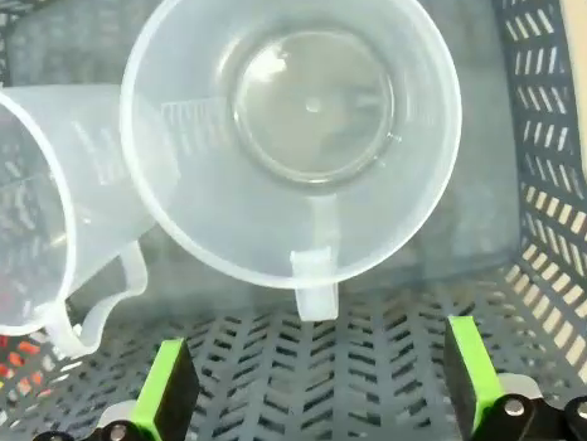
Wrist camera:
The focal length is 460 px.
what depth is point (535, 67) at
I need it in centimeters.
Approximately 17.8 centimeters

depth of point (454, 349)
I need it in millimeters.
Approximately 123 millimeters

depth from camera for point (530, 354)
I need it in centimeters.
Approximately 16.5 centimeters

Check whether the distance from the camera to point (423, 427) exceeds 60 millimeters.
Yes

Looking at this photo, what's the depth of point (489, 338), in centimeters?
Approximately 18.3 centimeters

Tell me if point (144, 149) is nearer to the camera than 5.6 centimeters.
No

